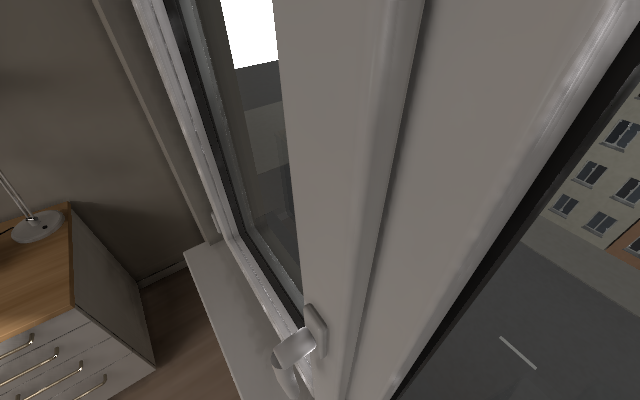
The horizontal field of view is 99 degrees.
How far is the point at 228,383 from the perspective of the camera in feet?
4.464

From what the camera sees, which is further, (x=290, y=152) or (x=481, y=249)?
(x=290, y=152)

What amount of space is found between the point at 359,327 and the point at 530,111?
0.687 feet

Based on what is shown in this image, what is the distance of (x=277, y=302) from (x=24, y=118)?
1.190 m

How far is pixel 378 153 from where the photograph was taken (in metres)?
0.101

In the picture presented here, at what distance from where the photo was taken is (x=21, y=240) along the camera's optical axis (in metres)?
1.057

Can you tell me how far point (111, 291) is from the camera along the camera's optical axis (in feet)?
4.172

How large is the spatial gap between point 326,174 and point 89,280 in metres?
1.395

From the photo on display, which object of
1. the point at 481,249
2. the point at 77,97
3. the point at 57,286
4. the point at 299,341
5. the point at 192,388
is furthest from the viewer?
the point at 192,388

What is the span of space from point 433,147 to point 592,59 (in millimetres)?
43

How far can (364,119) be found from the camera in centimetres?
9.0

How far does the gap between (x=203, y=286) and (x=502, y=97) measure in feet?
2.766

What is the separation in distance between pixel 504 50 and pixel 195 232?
1900 mm

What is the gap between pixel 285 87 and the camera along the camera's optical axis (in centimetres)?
12.5

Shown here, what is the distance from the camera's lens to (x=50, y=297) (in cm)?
89.9

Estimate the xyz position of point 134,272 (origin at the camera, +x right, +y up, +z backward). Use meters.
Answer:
(-1.117, -0.437, -1.661)

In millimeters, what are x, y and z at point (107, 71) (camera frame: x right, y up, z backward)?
(-829, 501, -1077)

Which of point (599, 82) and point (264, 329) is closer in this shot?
point (599, 82)

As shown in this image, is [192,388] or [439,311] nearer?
[439,311]

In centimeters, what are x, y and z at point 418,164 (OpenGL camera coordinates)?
(3.8, 1.4, -10.6)

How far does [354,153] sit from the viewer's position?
10.1 centimetres

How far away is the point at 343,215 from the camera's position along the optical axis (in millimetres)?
127

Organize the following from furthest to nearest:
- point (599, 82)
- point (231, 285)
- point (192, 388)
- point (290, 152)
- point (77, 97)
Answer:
point (192, 388), point (77, 97), point (231, 285), point (290, 152), point (599, 82)
